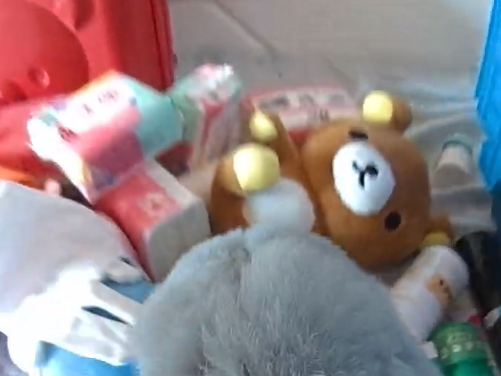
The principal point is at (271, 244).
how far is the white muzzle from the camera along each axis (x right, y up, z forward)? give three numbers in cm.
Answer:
(6.4, 3.8, 29.0)
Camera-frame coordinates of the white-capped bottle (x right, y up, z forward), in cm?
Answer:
(11.2, -2.6, 29.4)
